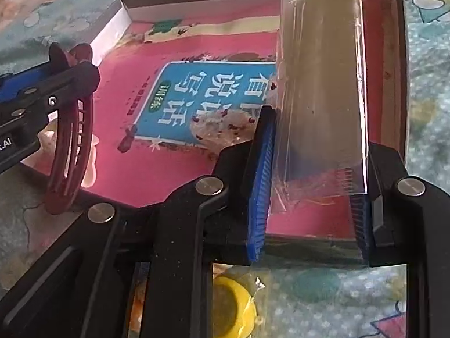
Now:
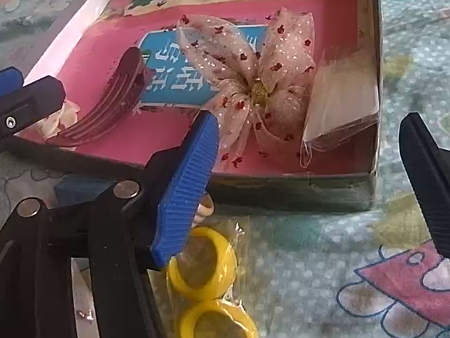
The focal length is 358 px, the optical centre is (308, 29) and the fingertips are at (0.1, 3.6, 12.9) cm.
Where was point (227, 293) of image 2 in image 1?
out of view
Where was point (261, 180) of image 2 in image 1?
[280, 236]
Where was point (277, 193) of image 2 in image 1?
[298, 249]
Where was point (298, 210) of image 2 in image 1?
[316, 262]
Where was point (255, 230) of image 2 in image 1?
[274, 282]
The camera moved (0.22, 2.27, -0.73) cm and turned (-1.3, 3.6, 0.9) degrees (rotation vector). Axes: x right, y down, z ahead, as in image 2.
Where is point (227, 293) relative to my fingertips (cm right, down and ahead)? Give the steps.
In image 1: out of view, so can't triangulate
Estimated depth ~ 12.1 cm
Right of the camera ~ -3.5 cm
Down from the camera ~ 11.5 cm
From the fingertips = (right, down, depth) - fingertips = (-3.5, 11.5, 12.1) - (0.1, 3.6, 12.9) = (-3.6, 7.9, -0.8) cm
Between the fingers? no
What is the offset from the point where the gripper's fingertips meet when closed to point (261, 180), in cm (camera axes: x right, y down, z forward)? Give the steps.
In image 1: (280, 236)
Lens distortion: too large to triangulate
Estimated depth ~ 14.2 cm
Right of the camera ~ -2.0 cm
Down from the camera ~ 6.4 cm
From the fingertips = (right, down, depth) - fingertips = (-2.0, 6.4, 14.2) - (0.1, 3.6, 12.9) = (-2.1, 2.8, 1.3) cm
Between the fingers? no
